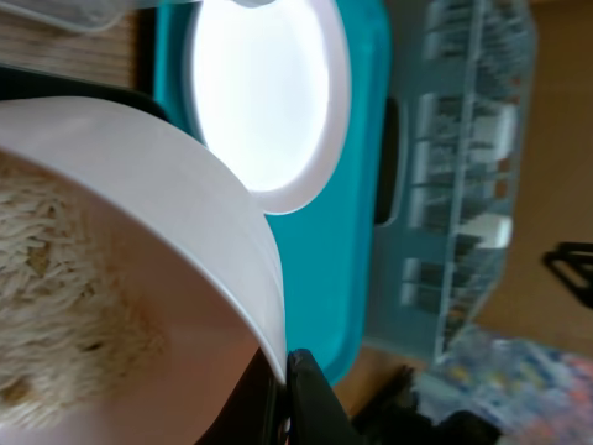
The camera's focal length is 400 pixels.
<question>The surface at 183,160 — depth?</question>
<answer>approximately 94 mm</answer>
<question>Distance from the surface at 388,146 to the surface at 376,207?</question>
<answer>approximately 75 mm</answer>
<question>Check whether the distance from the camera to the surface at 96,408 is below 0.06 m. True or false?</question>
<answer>false</answer>
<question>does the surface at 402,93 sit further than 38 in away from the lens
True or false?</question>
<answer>false</answer>
